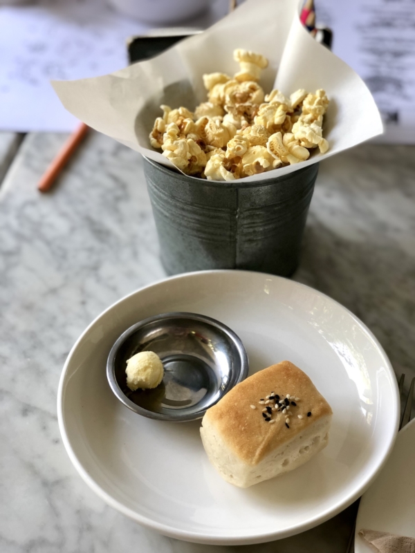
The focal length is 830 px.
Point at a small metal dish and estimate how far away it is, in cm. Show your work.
Location: (184, 365)
Edge pixels: (108, 376), (246, 355)
Size in the image = √((246 - 108)² + (376 - 355)²) = 140 px
Physical size ≈ 7.9 cm
Depth = focal length · physical size / size in the image = 830 · 7.9 / 140 = 46.8 cm
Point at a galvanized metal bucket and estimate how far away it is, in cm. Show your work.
Location: (229, 220)
Edge pixels: (155, 217), (304, 224)
Size in the image = √((304 - 155)² + (224 - 217)²) = 149 px
Physical size ≈ 8.6 cm
Depth = focal length · physical size / size in the image = 830 · 8.6 / 149 = 47.9 cm
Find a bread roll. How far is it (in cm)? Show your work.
Location: (268, 430)
Edge pixels: (211, 462), (317, 391)
Size in the image = √((317 - 211)² + (462 - 391)²) = 128 px
Physical size ≈ 6.2 cm
Depth = focal length · physical size / size in the image = 830 · 6.2 / 128 = 40.2 cm
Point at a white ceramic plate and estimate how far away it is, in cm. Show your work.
Location: (176, 451)
Edge pixels: (63, 439), (395, 384)
Size in the image = √((395 - 63)² + (439 - 384)²) = 337 px
Physical size ≈ 17.7 cm
Depth = focal length · physical size / size in the image = 830 · 17.7 / 337 = 43.6 cm
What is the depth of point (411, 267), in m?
0.538
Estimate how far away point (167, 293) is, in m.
0.492
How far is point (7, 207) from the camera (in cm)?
58.2
